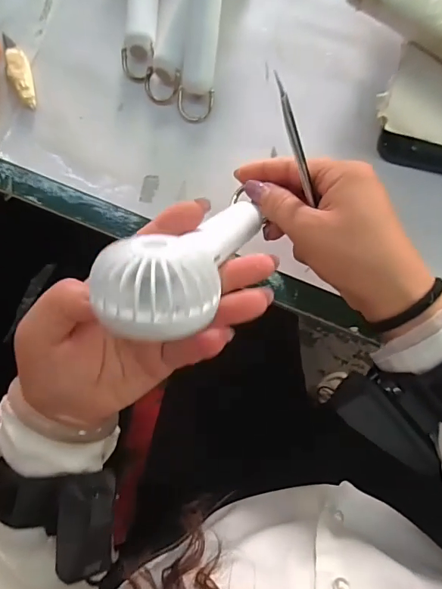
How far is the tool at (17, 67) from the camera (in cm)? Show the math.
Edge pixels: (2, 33), (33, 110)
True size across the view ≈ 7.1 cm
Size in pixels = √((33 - 2)² + (110 - 33)²) = 83 px
Focal length ≈ 440 px
Distance = focal length × true size / size in pixels = 440 × 7.1 / 83 = 37.6 cm
